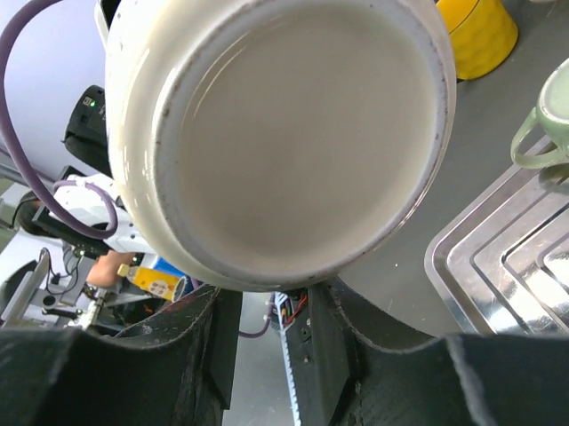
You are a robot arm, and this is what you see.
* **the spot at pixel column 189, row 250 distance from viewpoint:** 8.3 cm
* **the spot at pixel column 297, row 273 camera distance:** 9.9 cm
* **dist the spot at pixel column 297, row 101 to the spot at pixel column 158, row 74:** 3.0 cm
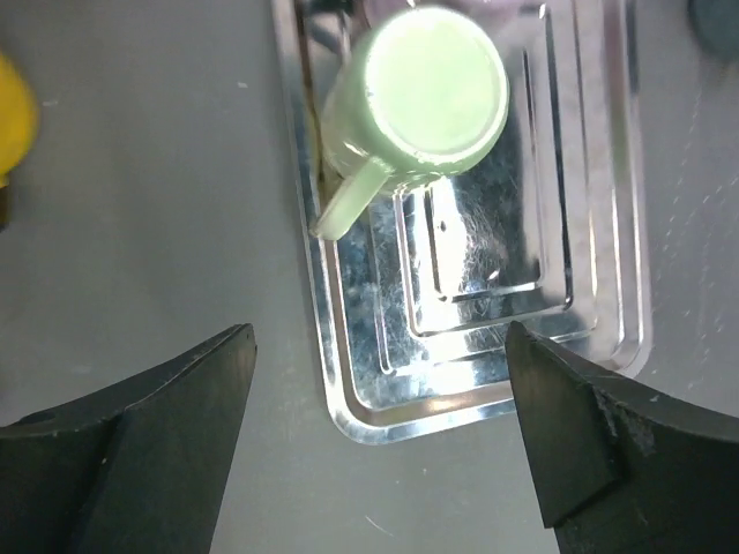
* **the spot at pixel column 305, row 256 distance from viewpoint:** 28.9 cm
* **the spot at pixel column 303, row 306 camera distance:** 29.2 cm
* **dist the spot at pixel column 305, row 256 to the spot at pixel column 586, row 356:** 23.0 cm
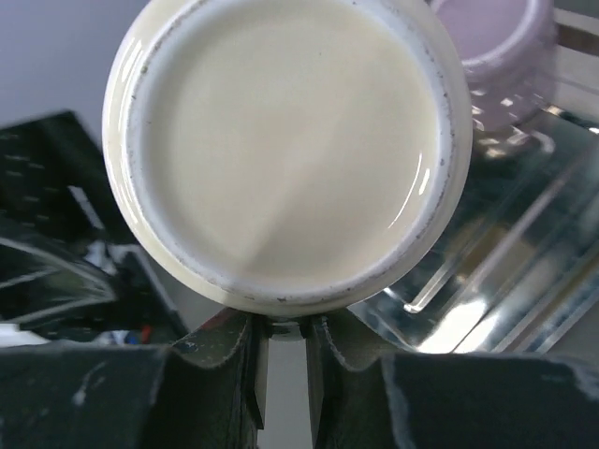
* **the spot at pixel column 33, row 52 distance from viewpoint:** 52.5 cm
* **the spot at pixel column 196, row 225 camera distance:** 8.1 cm
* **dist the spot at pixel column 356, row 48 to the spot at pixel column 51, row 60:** 64.1 cm
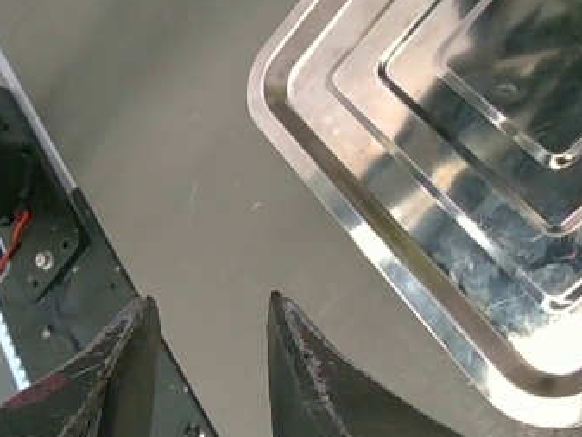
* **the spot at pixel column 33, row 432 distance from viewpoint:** 7.5 cm
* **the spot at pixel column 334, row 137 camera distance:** 37.2 cm
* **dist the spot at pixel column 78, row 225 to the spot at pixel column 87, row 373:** 39.6 cm
